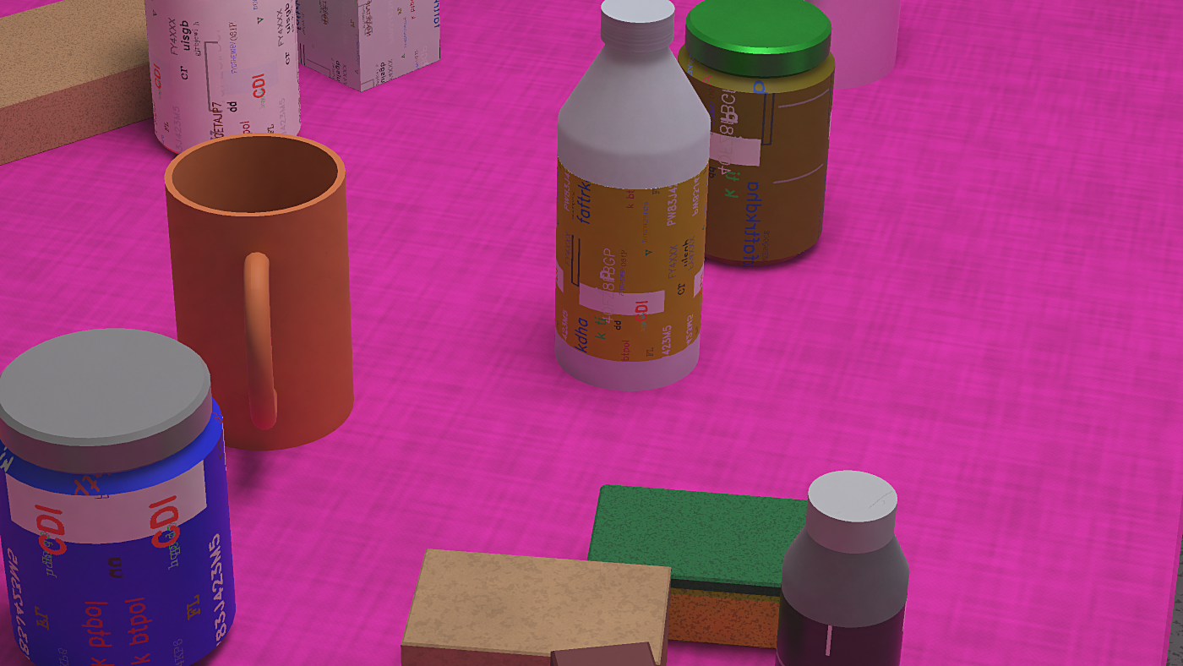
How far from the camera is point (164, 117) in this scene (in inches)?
47.92

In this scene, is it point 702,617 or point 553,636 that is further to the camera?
point 702,617

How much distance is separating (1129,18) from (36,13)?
2.008 ft

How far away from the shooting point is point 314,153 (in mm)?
1002

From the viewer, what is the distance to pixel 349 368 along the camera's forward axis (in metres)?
1.02

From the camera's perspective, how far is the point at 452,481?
990 mm

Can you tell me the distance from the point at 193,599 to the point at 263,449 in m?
0.15

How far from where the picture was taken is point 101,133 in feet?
4.09

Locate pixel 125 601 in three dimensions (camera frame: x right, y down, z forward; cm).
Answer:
(-16.2, 9.4, 84.9)

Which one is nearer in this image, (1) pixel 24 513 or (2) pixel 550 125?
(1) pixel 24 513

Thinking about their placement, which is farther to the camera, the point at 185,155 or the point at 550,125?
the point at 550,125

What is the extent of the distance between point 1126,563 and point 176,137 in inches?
20.80

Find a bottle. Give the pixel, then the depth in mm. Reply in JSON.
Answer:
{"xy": [631, 209], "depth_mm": 1003}

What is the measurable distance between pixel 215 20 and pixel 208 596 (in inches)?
15.47

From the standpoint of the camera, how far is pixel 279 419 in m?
1.00

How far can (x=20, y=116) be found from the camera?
1210 millimetres

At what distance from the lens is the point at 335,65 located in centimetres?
130.0

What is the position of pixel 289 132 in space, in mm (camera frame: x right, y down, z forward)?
(-153, -101, 1231)
